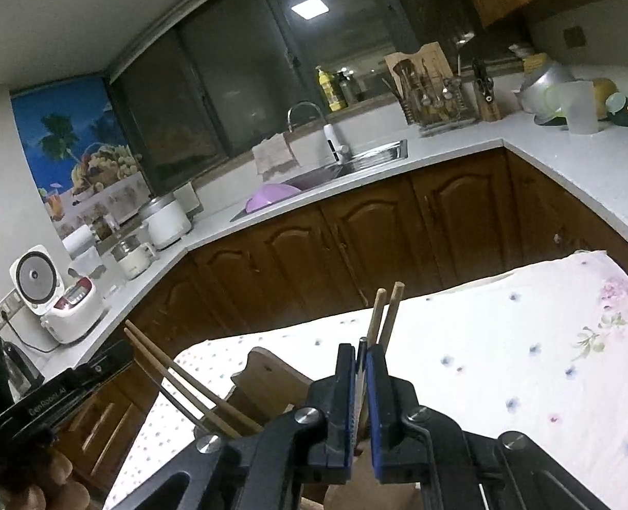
The range from the camera to the spot at pixel (517, 254) is 1.061m.
The range from the camera to the spot at pixel (579, 233) is 0.472m.
The range from the camera to the spot at pixel (293, 89) is 1.659m.
The range from the camera to the spot at pixel (88, 328) is 1.010m.
